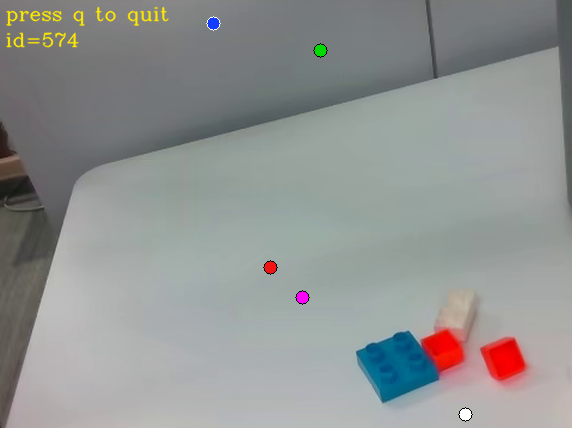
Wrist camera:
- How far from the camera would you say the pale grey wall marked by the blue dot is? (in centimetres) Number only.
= 63.8
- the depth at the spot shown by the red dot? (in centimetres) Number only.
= 47.8
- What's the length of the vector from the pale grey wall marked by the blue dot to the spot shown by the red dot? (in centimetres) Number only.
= 26.4
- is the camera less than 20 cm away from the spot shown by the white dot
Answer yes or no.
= No
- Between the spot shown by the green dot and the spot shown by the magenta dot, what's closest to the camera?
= spot shown by the magenta dot
